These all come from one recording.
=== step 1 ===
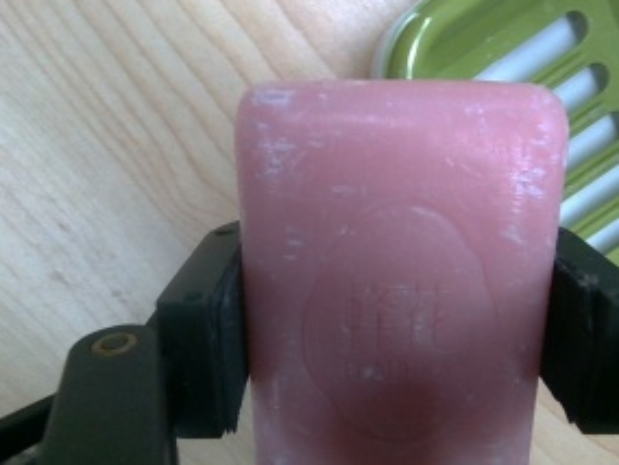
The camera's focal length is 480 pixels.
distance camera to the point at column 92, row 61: 14.5 cm
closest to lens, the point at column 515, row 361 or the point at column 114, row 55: The point at column 515, row 361
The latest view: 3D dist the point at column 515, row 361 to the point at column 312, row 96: 5.5 cm
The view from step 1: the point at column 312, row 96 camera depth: 7.2 cm
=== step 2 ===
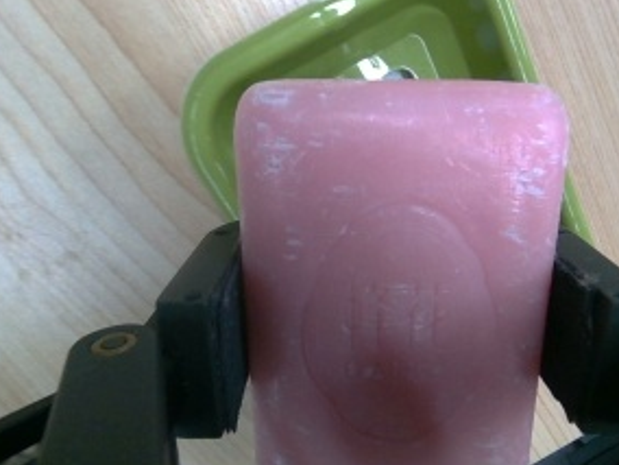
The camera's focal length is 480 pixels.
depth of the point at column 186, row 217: 16.4 cm
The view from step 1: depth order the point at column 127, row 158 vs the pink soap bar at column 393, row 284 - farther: The point at column 127, row 158
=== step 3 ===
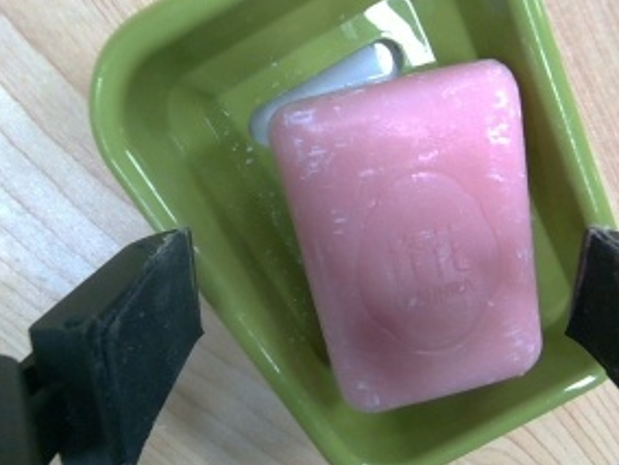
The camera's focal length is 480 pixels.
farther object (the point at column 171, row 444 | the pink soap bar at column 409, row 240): The point at column 171, row 444
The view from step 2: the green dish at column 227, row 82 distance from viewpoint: 11.6 cm
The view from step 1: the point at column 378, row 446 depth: 8.3 cm
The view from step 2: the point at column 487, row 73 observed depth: 13.2 cm
